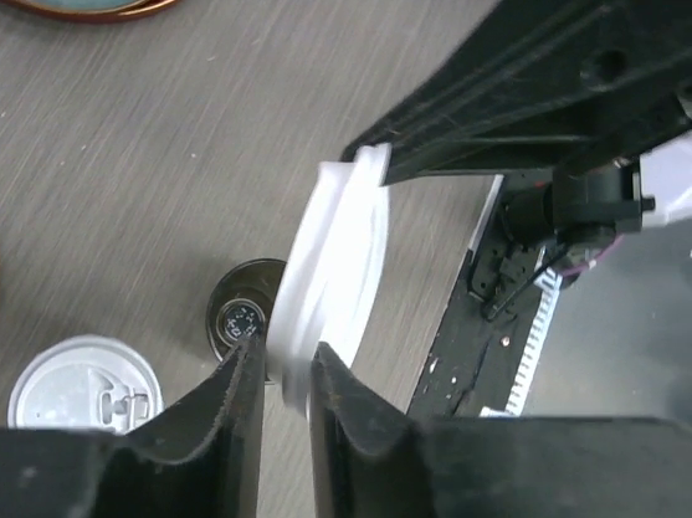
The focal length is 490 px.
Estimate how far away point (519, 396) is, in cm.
51.8
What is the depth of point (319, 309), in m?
0.139
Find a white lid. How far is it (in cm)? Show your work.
Pixel: (88, 381)
Endpoints: (19, 379), (158, 387)
Size in the image = √((158 - 19)² + (387 - 379)²) = 139 px
Physical size ≈ 8.1 cm
Distance from the camera = focal length · physical size / size in the image = 490 · 8.1 / 139 = 28.6 cm
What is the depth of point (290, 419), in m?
0.439
